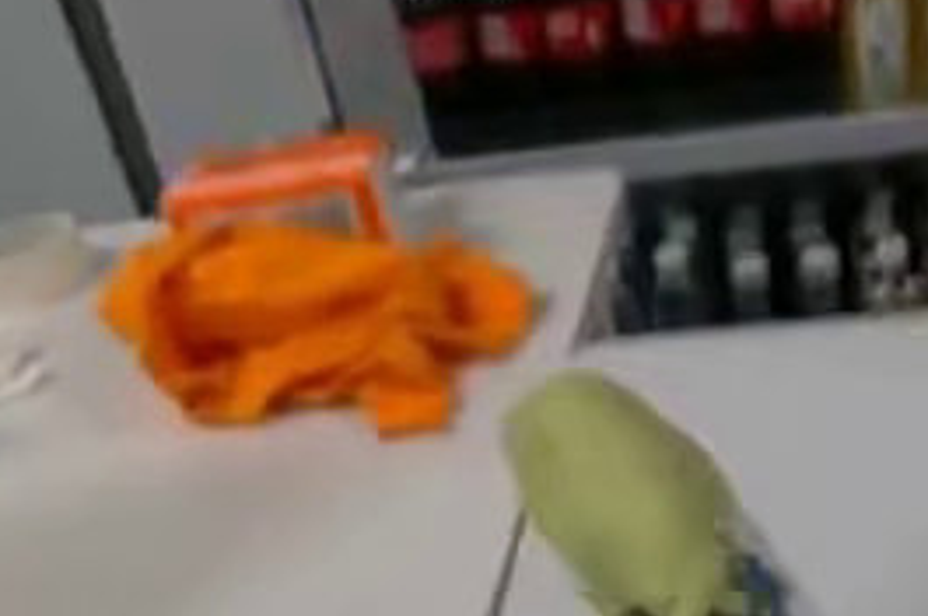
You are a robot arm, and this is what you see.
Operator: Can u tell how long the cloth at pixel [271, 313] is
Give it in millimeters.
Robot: 242
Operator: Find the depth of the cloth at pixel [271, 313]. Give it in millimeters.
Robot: 681
